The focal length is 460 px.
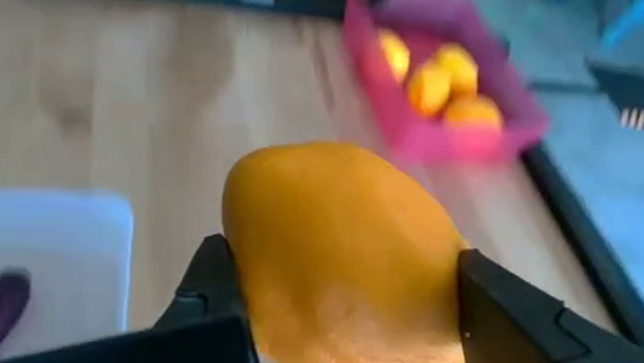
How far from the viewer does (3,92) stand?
41.8cm

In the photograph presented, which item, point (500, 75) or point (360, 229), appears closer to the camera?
point (360, 229)

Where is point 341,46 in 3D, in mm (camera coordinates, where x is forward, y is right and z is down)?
(613, 26, -175)

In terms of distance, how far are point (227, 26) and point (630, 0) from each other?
3.817 metres

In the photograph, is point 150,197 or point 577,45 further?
point 577,45

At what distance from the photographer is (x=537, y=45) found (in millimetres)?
2784

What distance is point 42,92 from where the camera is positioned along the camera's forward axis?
43.1 centimetres

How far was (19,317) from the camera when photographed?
30.1 centimetres

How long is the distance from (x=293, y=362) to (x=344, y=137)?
0.422 metres

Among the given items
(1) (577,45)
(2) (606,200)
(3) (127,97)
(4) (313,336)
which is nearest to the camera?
(4) (313,336)

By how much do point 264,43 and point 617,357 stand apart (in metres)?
0.553

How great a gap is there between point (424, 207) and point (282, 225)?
1.25 inches

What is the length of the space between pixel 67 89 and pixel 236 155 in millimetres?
166

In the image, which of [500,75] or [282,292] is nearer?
[282,292]

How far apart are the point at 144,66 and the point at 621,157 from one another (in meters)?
2.429

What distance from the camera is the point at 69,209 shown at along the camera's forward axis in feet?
1.044

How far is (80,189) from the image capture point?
15.02 inches

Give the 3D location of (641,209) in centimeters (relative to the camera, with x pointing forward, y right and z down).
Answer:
(203.7, 144.1, 12.5)

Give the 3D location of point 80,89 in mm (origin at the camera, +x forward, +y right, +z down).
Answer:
(444, -225, -86)

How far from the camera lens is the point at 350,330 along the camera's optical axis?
8.7cm

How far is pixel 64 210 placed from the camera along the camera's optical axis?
0.319 m

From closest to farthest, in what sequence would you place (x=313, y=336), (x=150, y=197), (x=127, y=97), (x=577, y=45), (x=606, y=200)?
(x=313, y=336)
(x=150, y=197)
(x=127, y=97)
(x=606, y=200)
(x=577, y=45)

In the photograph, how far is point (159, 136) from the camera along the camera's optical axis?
438 mm
